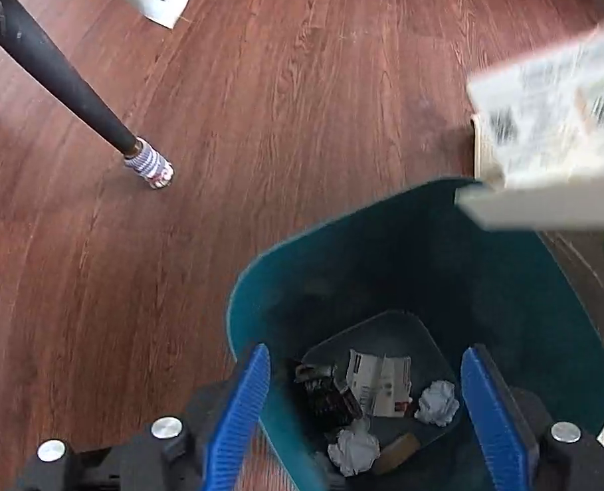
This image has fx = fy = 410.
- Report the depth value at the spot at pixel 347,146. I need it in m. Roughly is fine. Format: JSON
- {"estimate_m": 0.64}
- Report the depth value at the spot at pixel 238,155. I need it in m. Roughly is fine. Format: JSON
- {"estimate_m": 0.65}
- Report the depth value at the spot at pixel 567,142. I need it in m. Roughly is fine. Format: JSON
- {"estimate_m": 0.11}
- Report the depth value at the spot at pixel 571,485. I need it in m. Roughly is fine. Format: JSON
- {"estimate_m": 0.05}
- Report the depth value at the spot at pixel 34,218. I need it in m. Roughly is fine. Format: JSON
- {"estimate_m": 0.63}
